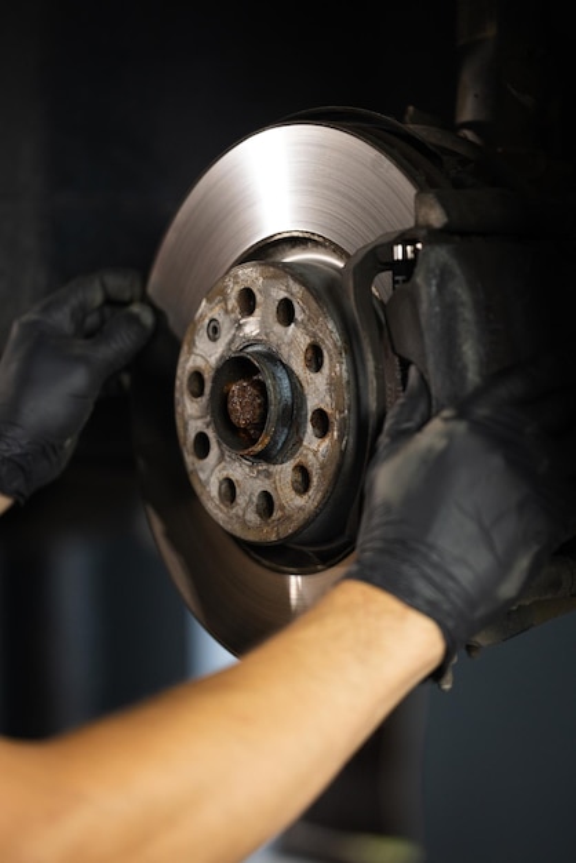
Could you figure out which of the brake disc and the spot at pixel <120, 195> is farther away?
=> spot at pixel <120, 195>
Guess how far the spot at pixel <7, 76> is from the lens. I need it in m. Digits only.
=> 1.25
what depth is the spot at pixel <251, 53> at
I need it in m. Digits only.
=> 1.26
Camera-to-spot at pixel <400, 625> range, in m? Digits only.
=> 0.80
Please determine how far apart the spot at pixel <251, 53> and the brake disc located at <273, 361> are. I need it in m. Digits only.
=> 0.40
